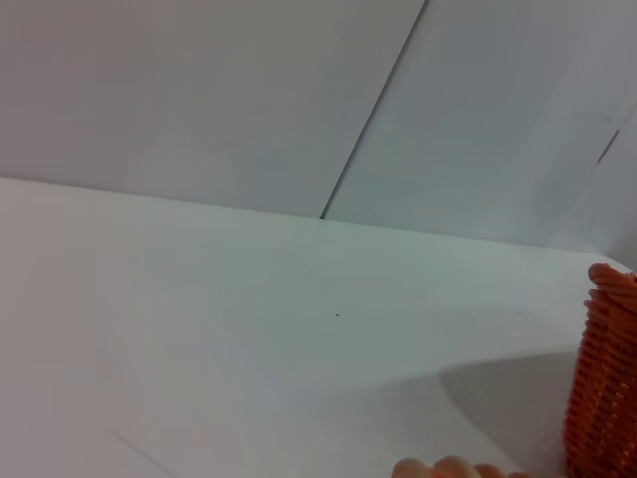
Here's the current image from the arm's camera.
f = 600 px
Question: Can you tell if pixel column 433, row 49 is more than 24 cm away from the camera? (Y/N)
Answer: Y.

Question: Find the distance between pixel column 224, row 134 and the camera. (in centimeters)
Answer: Roughly 38.8 cm from the viewpoint.

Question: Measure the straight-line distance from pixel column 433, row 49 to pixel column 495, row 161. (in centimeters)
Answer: About 17.1 cm.

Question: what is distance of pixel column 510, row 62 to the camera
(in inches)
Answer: I'd say 20.1 in.

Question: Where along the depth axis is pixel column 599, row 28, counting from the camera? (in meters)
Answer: Maybe 0.558 m.

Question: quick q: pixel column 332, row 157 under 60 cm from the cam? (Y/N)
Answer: Y.

